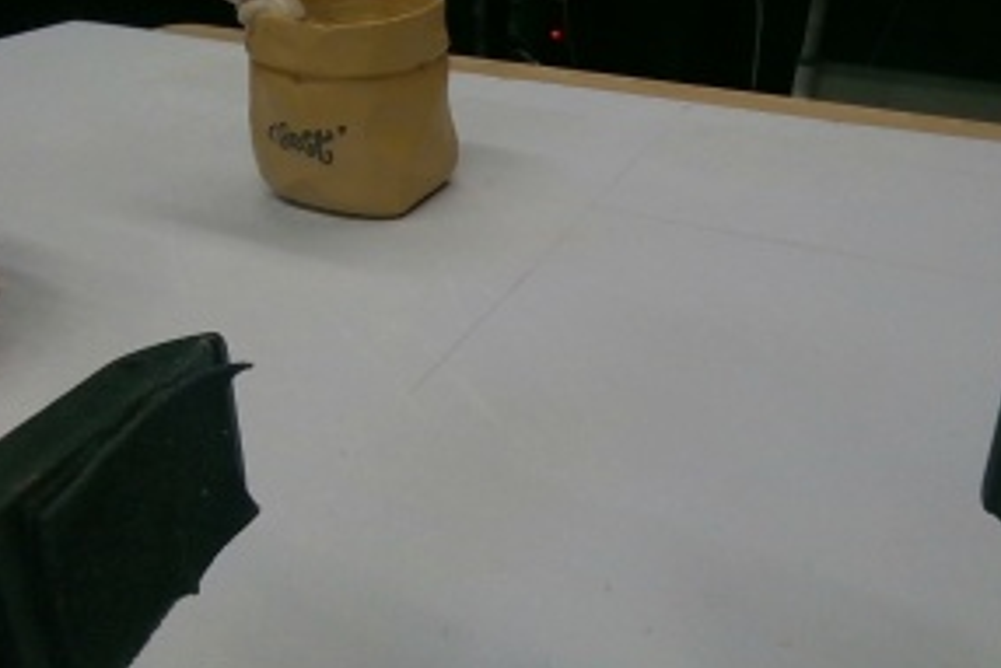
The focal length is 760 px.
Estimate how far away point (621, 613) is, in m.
0.160
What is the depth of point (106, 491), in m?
0.064
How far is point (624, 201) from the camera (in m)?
0.325
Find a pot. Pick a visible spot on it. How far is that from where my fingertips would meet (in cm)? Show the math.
Where the fingertips would meet: at (608, 383), depth ~ 11.2 cm
Pot: at (348, 92), depth ~ 27.9 cm
Forward = object depth - fingertip depth = 27.9 - 11.2 = 16.7 cm
Right of the fingertips ~ -8.2 cm
Down from the fingertips ~ -9.7 cm
Total distance = sqrt(forward**2 + right**2 + down**2) = sqrt(16.7**2 + (-8.2)**2 + (-9.7)**2) = 21.0 cm
